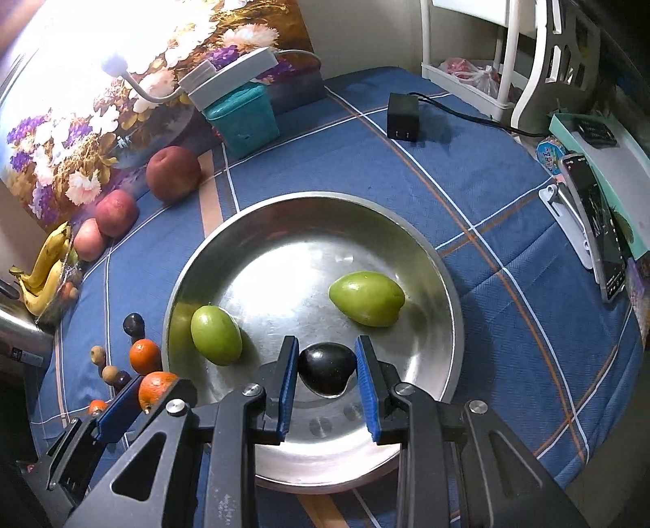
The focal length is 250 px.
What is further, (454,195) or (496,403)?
(454,195)

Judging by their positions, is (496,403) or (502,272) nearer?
(496,403)

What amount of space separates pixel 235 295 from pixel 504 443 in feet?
0.726

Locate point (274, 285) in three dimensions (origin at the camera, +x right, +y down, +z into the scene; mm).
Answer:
(-44, 6, 217)

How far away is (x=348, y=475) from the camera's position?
123 mm

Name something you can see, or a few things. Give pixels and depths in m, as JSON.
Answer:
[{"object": "dark fruit", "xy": [326, 374], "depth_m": 0.107}, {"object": "shiny metal bowl", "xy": [427, 260], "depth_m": 0.169}]

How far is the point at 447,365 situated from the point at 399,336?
0.154ft

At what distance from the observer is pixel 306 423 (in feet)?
0.550

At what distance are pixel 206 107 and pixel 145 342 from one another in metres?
0.281

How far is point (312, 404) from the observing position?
17.3cm

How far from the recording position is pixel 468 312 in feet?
0.577

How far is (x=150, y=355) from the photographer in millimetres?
187

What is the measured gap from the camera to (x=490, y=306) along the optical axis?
0.174 m

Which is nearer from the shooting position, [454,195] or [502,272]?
[502,272]

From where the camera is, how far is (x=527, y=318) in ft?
0.530

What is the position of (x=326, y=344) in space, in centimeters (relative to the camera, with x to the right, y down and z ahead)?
(0.1, 3.2, 11.8)

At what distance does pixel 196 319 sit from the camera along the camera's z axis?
0.585 ft

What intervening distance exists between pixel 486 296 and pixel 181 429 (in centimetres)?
21.9
